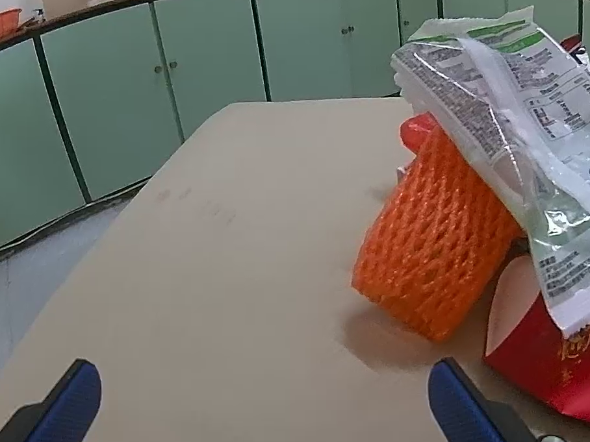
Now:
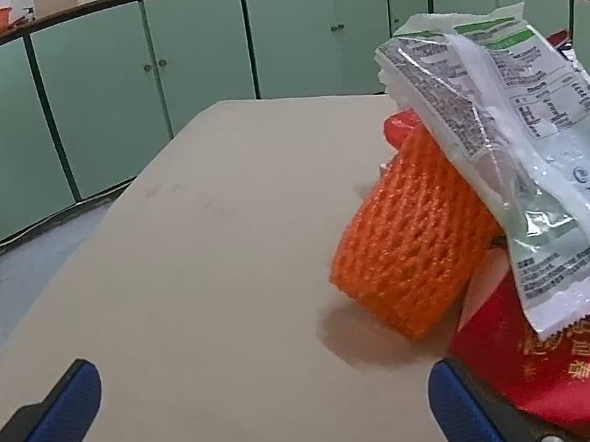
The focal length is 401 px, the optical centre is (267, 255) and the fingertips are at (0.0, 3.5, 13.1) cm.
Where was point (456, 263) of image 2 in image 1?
[477, 264]
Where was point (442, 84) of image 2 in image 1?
[459, 88]
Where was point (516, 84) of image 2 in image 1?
[529, 86]
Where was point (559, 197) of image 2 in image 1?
[577, 196]
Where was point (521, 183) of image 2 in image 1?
[539, 183]
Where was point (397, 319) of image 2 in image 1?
[420, 322]
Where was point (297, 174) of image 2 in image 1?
[314, 178]
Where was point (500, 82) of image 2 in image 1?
[514, 85]
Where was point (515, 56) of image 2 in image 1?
[527, 58]
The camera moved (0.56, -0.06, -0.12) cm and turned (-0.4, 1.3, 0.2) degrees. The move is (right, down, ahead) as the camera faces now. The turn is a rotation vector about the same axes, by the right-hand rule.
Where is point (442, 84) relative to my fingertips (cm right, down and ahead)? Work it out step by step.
Same point in image 1: (459, 88)
Lens distortion: too large to triangulate
Depth ~ 18.0 cm
Right of the camera ~ 9.1 cm
Down from the camera ~ -8.9 cm
Offset = (right, down, depth) - fingertips = (9.1, -8.9, 18.0) - (0.0, 3.5, 13.1) = (9.1, -12.4, 4.9) cm
Would closing now pinch that exact spot? no
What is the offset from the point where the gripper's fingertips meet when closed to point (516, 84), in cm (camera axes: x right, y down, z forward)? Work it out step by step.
Same point in image 1: (529, 86)
Lens distortion: too large to triangulate
Depth ~ 17.8 cm
Right of the camera ~ 14.0 cm
Down from the camera ~ -9.6 cm
Offset = (right, down, depth) - fingertips = (14.0, -9.6, 17.8) - (0.0, 3.5, 13.1) = (14.0, -13.1, 4.7) cm
Would closing now pinch that exact spot? no
